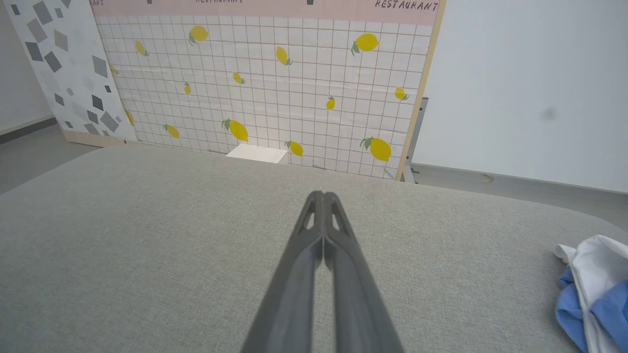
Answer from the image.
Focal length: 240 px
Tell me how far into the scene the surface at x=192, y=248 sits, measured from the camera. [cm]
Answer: 28.5 cm
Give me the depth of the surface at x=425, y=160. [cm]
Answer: 109.4 cm
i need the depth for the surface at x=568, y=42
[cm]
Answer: 76.6 cm
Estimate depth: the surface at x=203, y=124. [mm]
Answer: 1067 mm
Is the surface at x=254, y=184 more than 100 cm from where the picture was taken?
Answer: nope
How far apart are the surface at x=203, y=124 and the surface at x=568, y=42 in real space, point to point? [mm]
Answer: 1394 mm
